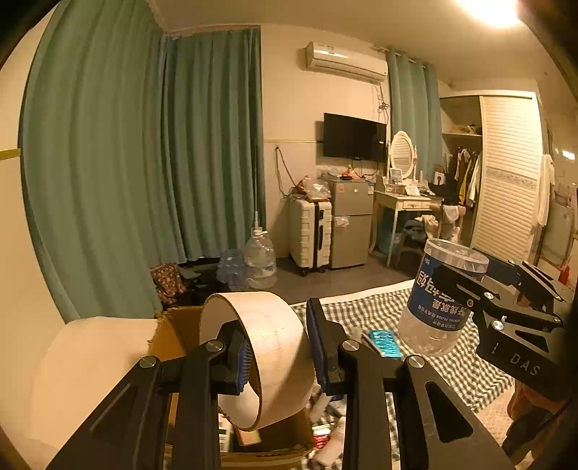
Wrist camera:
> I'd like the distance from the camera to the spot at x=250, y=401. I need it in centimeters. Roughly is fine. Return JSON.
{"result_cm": 12}
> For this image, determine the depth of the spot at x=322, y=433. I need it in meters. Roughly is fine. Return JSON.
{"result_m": 0.28}
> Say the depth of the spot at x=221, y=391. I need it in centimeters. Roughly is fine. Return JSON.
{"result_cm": 7}
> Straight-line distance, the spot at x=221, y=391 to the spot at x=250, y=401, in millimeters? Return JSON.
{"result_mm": 72}
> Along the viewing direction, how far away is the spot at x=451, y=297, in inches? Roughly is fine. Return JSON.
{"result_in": 5}
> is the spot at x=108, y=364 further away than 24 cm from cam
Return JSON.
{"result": true}
